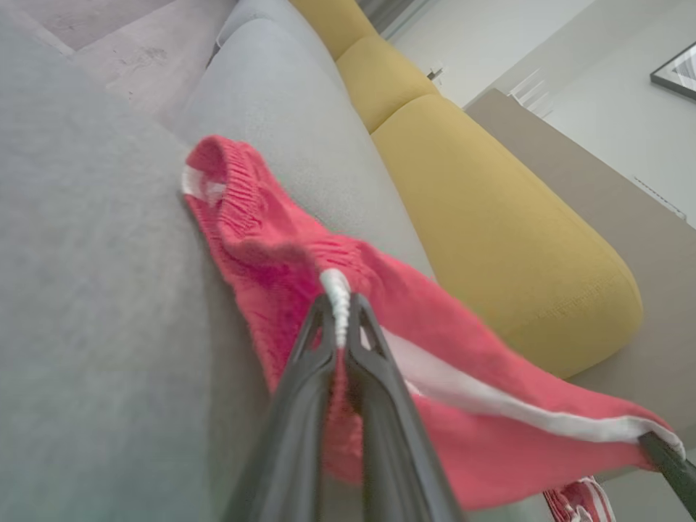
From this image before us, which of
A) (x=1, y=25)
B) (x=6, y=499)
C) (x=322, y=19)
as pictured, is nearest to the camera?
(x=6, y=499)

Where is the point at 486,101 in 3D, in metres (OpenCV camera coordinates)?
(0.630, -0.730, 1.654)

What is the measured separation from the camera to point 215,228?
174 millimetres

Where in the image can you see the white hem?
(336, 301)

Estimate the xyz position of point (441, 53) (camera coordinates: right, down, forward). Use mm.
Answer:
(558, -1238, 2157)

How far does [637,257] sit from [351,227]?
0.803 meters

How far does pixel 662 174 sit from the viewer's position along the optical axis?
1.259 meters

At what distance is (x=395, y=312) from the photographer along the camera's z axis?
152 mm

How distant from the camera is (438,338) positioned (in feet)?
0.499

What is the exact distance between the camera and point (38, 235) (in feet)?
0.378

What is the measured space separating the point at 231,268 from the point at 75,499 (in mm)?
97

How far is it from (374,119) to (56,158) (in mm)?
1545

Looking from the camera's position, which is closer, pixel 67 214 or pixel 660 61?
pixel 67 214

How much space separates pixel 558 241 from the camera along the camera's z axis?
737 mm

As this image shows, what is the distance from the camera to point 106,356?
0.108 meters

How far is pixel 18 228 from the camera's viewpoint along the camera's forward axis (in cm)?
11.1

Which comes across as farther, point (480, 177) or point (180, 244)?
point (480, 177)

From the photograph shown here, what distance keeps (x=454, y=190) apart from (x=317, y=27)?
6.153 feet
